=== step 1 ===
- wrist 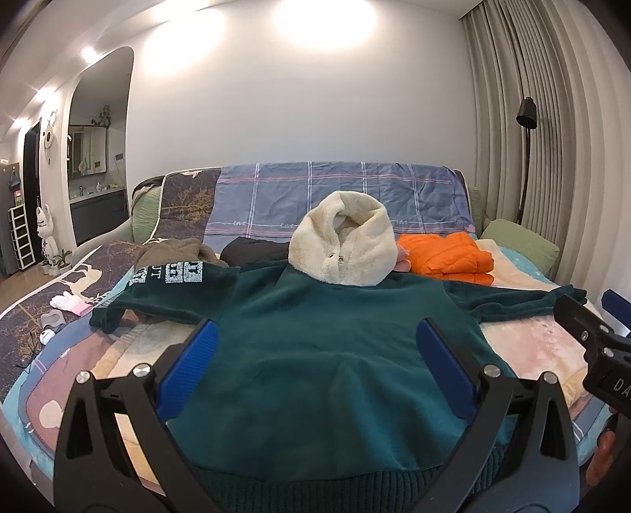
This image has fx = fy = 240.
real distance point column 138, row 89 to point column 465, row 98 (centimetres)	259.8
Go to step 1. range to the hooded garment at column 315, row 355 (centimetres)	34.7
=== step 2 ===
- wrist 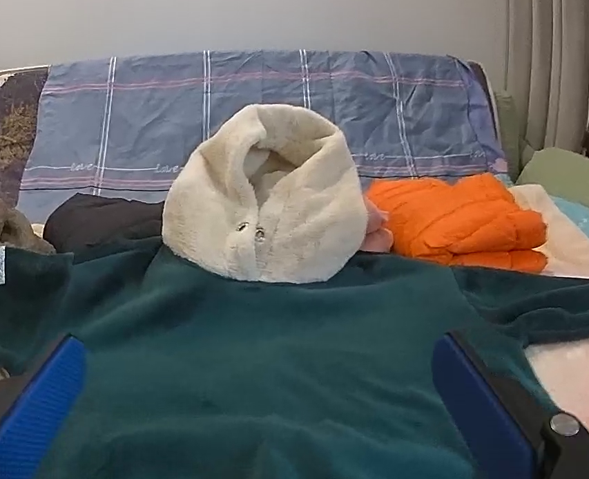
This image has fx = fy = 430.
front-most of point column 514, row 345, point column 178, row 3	point column 514, row 345
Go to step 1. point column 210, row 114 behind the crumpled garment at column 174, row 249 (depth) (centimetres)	76.3
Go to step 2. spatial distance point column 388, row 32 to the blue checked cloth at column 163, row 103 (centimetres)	89.2
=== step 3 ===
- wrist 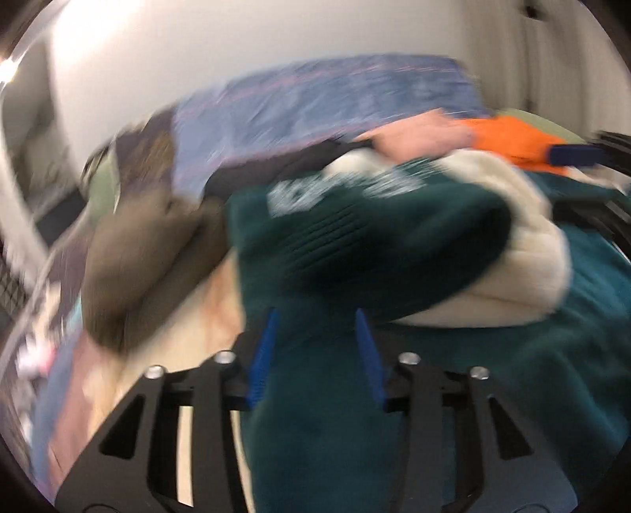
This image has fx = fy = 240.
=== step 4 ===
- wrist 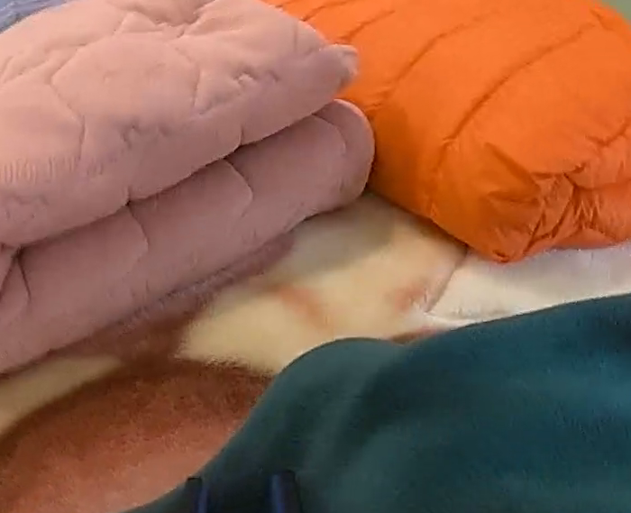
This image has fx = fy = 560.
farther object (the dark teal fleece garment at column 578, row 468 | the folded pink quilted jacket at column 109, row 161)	folded pink quilted jacket
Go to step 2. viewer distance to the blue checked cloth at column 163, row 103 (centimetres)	117.7
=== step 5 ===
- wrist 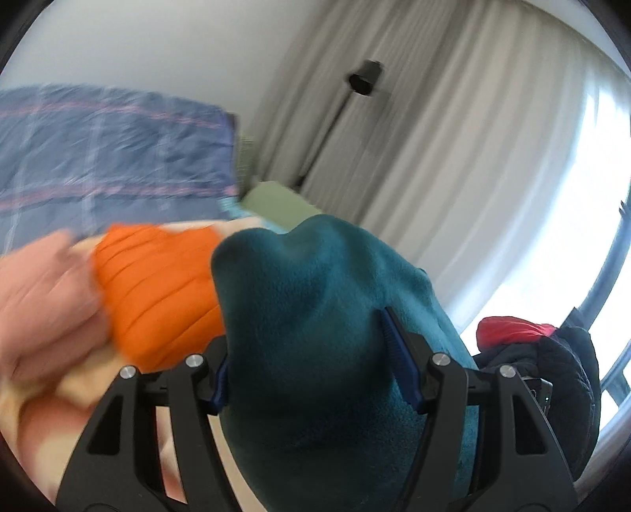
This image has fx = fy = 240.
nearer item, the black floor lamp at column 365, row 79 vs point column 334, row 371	point column 334, row 371
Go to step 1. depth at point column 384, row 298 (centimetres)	51.2
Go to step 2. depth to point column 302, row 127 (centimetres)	64.9
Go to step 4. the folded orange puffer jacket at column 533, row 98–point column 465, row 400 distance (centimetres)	16.5
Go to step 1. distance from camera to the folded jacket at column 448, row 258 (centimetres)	56.4
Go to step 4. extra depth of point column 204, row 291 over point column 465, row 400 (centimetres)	9.2
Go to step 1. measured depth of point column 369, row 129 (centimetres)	142.1
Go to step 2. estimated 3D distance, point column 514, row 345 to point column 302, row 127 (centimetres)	44.3
